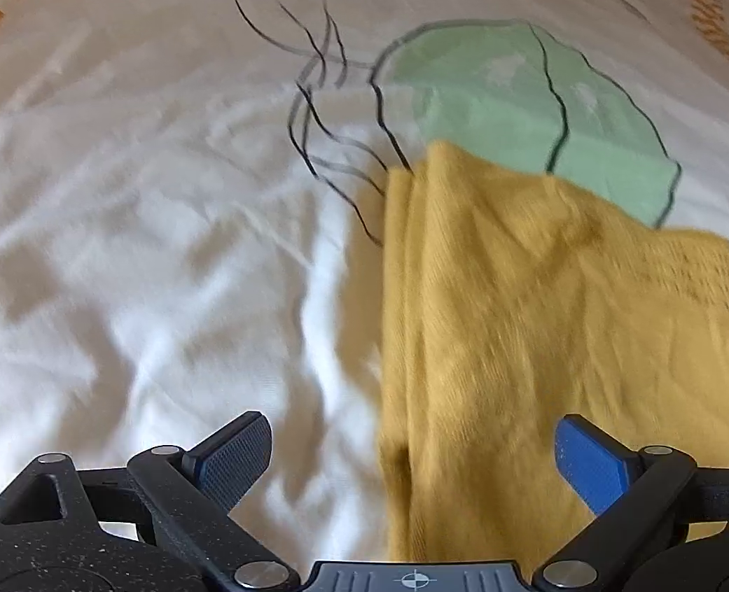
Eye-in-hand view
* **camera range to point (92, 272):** 0.18 m
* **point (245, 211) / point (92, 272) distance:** 0.07 m
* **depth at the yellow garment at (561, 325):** 0.20 m
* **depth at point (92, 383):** 0.16 m
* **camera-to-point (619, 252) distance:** 0.24 m
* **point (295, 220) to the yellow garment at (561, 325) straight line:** 0.12 m
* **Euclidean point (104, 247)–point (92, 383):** 0.06 m
